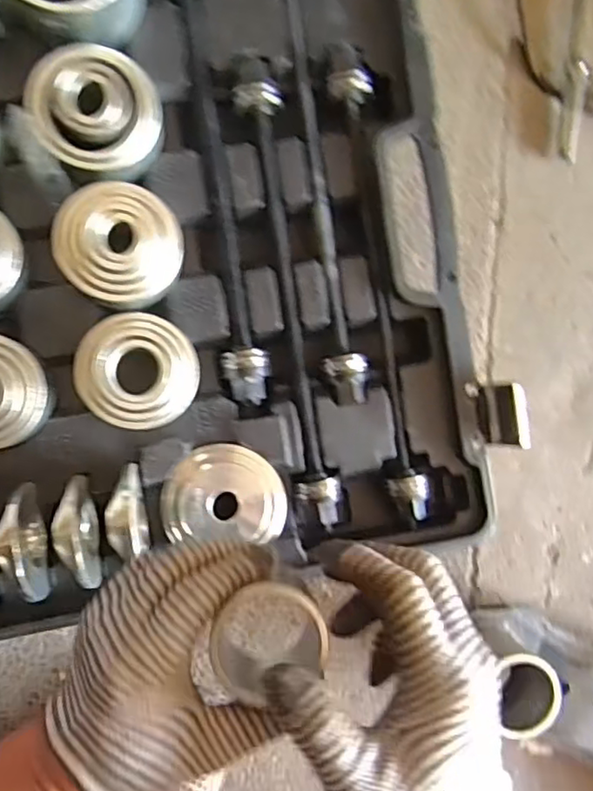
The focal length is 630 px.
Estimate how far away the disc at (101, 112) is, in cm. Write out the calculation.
Endpoints: (23, 108), (162, 108)
Real span ≈ 9.3 cm
Span in the image = 162 - 23 = 139 px
Depth = focal length * real span / span in the image = 630 * 9.3 / 139 = 42.2 cm
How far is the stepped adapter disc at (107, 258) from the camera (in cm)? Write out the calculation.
Endpoints: (50, 245), (184, 245)
Real span ≈ 9.0 cm
Span in the image = 184 - 50 = 134 px
Depth = focal length * real span / span in the image = 630 * 9.0 / 134 = 42.3 cm
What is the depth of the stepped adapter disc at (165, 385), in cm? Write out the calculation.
Endpoints: (73, 372), (201, 373)
Real span ≈ 8.7 cm
Span in the image = sqrt((201 - 73)^2 + (373 - 372)^2) = 128 px
Depth = focal length * real span / span in the image = 630 * 8.7 / 128 = 42.8 cm
